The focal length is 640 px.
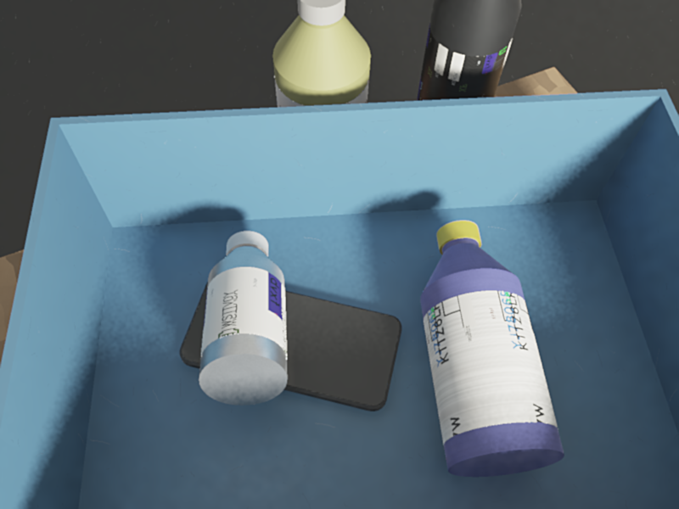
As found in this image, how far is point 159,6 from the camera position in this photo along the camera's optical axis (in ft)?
6.409

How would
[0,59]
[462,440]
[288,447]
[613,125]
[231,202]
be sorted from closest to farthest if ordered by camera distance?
1. [462,440]
2. [288,447]
3. [613,125]
4. [231,202]
5. [0,59]

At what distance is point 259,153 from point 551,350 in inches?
9.75

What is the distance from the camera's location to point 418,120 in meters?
0.422

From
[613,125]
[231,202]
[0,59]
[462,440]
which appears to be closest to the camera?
[462,440]

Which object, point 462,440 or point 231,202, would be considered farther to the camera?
point 231,202

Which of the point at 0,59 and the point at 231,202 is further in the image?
the point at 0,59

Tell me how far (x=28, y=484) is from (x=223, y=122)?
0.770 feet

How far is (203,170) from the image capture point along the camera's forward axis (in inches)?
17.68

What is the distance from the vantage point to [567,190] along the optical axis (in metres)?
0.506

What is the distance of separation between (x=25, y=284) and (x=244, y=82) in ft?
5.050

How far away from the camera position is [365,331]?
1.472ft

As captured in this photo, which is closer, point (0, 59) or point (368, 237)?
point (368, 237)

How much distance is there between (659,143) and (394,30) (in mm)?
1606

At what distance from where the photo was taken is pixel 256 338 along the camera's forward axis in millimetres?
373

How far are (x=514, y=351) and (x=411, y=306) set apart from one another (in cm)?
10.4

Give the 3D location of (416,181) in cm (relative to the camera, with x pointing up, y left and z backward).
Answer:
(5.5, -5.8, -48.0)

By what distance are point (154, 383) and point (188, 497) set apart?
8.1 centimetres

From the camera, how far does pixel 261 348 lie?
36.9cm

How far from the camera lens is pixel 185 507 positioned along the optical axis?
394mm

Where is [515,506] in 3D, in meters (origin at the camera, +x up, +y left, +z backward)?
(-0.158, -0.110, -0.398)

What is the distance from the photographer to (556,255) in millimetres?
493

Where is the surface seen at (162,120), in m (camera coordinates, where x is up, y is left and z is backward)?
(0.085, 0.112, -0.403)
